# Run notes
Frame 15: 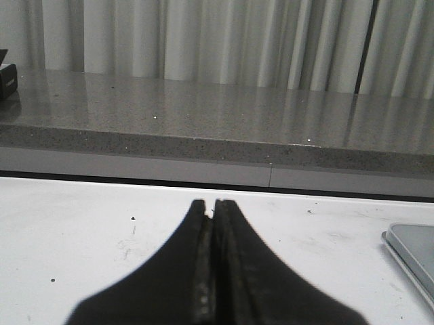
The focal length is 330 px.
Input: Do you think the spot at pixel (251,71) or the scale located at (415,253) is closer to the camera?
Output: The scale located at (415,253) is closest.
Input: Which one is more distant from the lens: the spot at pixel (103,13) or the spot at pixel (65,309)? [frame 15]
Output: The spot at pixel (103,13) is deeper.
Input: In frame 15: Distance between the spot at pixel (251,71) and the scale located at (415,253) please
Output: Best guess: 75.0 centimeters.
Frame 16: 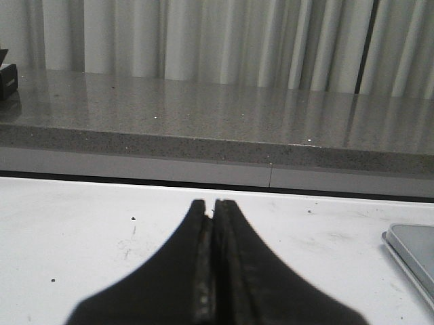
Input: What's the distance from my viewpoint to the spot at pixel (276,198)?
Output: I'd estimate 58.5 centimeters.
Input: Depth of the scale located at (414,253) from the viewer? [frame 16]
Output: About 39.7 centimeters.
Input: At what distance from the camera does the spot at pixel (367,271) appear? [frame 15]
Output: The spot at pixel (367,271) sits about 41.7 centimeters away.
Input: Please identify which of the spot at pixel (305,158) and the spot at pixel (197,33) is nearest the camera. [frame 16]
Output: Looks like the spot at pixel (305,158).
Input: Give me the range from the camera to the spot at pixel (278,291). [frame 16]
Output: About 6.3 centimeters from the camera.
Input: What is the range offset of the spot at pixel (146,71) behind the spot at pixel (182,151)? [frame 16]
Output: The gap is 47.1 centimeters.
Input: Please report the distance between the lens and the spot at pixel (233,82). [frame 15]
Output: Looks like 104.5 centimeters.
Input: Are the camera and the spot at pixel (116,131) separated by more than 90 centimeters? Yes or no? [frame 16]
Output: No.
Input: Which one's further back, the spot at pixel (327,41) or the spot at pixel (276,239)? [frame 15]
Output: The spot at pixel (327,41) is further away.
